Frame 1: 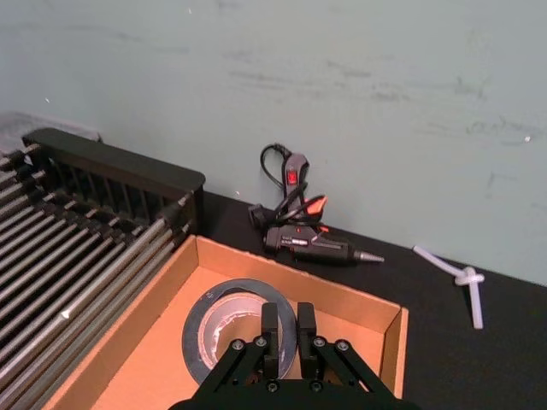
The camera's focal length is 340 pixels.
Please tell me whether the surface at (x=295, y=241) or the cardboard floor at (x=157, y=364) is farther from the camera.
the surface at (x=295, y=241)

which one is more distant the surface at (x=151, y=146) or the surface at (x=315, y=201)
the surface at (x=151, y=146)

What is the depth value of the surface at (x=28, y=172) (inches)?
about 14.2 in

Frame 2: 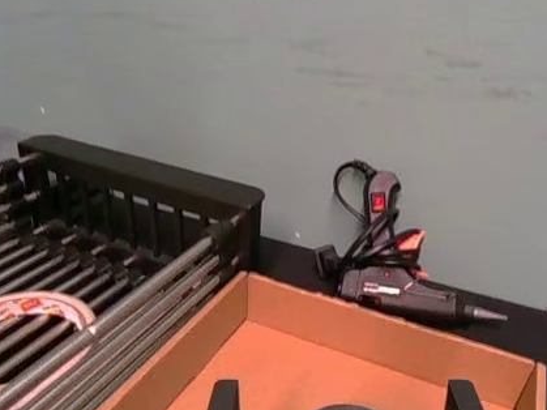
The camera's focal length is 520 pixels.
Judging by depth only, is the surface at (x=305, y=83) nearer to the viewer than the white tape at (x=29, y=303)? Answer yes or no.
no

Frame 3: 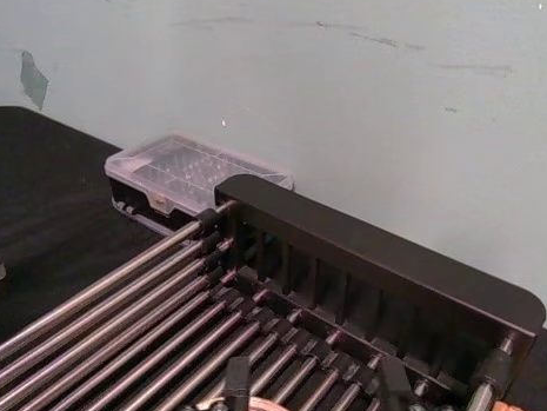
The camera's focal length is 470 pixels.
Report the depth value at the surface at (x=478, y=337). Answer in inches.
about 9.0 in

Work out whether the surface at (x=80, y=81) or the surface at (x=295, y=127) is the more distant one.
the surface at (x=80, y=81)

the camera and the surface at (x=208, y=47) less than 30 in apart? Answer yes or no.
yes

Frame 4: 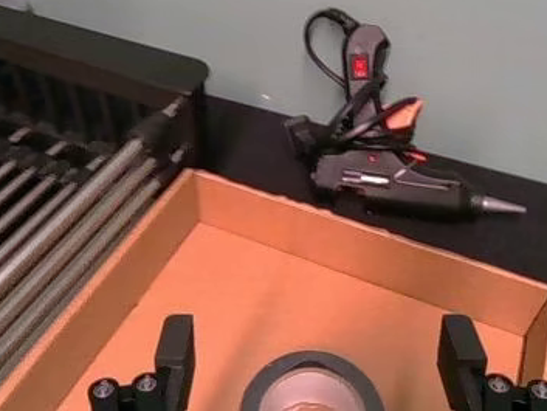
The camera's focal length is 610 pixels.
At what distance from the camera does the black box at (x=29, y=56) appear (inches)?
about 13.9 in

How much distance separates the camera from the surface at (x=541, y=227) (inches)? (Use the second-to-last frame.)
about 11.5 in

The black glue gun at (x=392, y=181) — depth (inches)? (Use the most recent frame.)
about 13.9 in

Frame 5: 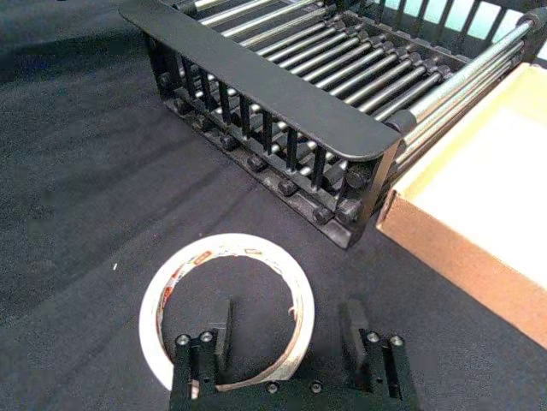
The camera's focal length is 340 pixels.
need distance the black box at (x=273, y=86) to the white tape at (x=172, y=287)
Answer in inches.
about 4.9 in

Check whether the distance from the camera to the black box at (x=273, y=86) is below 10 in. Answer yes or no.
yes

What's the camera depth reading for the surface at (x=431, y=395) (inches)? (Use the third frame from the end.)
about 10.5 in

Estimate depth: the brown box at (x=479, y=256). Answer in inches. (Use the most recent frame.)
about 6.8 in

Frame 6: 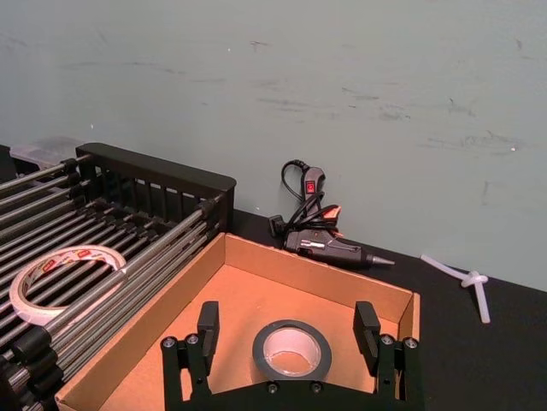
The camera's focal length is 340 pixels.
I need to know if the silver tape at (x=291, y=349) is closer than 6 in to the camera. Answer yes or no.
no

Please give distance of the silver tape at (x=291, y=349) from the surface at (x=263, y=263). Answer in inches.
about 3.9 in

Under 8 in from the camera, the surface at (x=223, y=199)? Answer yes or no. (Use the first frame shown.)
no

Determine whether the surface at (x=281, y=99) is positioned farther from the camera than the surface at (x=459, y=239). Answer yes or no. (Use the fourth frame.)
yes

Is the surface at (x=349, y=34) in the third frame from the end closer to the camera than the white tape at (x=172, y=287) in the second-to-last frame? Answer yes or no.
no

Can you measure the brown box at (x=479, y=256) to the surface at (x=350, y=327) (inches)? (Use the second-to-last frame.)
about 3.0 in

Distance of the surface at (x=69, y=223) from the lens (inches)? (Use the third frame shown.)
about 17.4 in

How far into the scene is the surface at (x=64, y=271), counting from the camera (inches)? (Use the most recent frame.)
about 12.8 in

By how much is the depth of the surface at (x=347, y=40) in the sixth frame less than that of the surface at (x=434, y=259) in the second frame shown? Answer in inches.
3.0 in

